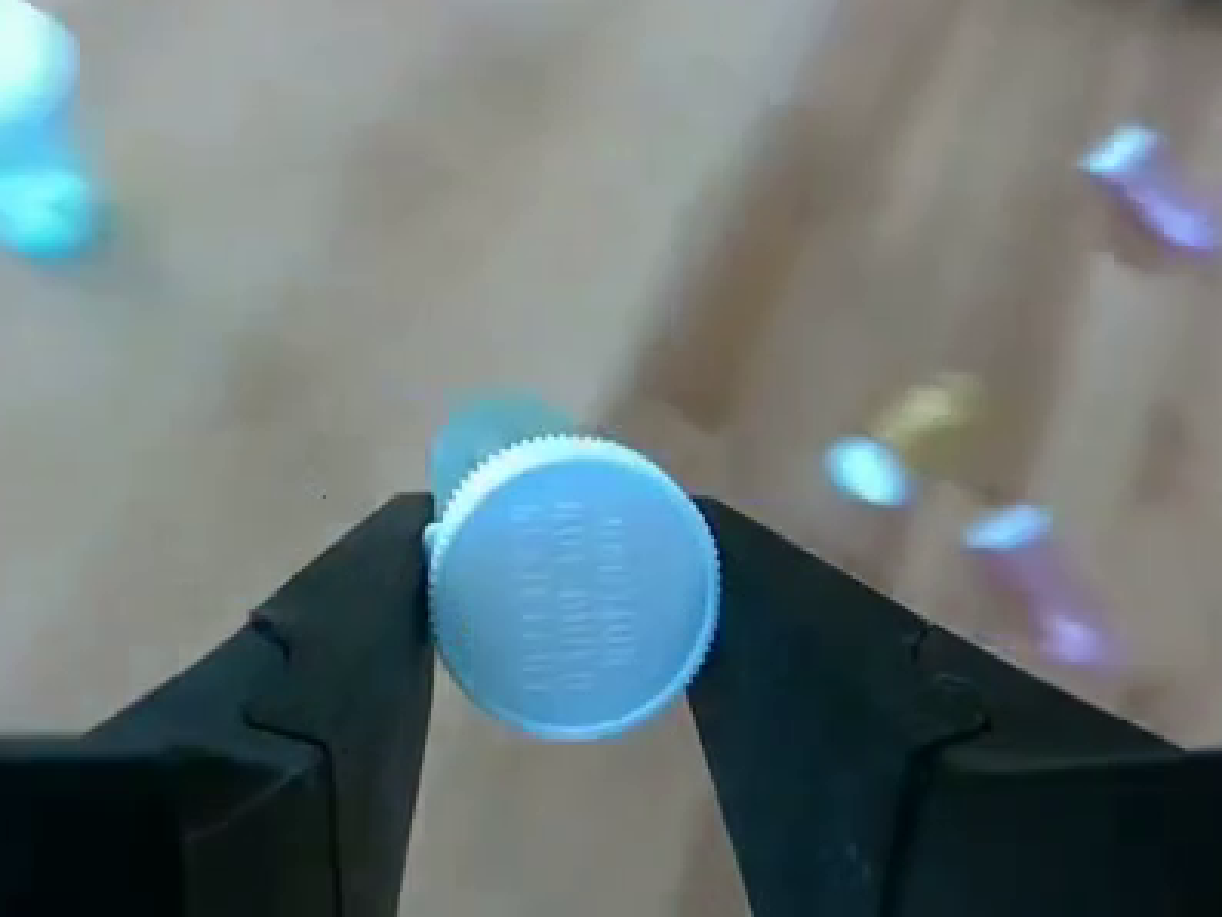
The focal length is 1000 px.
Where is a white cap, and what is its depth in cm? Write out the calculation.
Position in the image: (574, 549)
Endpoints: (564, 439), (586, 737)
Size in the image = √((586 − 564)² + (737 − 439)²) = 299 px
Physical size ≈ 2.7 cm
Depth = focal length × physical size / size in the image = 1000 × 2.7 / 299 = 9.0 cm
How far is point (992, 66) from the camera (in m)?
0.48
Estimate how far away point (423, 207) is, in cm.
23.7
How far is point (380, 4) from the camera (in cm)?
25.1
